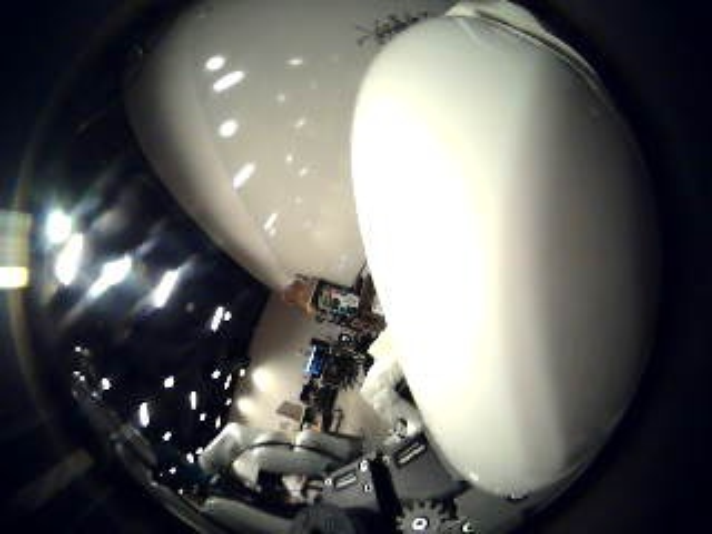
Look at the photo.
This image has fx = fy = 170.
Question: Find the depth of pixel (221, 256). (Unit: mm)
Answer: Approx. 3579 mm.

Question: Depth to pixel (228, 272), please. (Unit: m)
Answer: Approx. 3.909 m.

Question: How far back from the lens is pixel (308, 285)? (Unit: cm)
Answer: Approx. 260.5 cm.

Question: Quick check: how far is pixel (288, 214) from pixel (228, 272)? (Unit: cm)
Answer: Approx. 395.6 cm.

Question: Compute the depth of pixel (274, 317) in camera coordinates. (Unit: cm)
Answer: Approx. 588.1 cm.

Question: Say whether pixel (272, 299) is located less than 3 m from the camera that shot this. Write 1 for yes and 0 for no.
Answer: 0

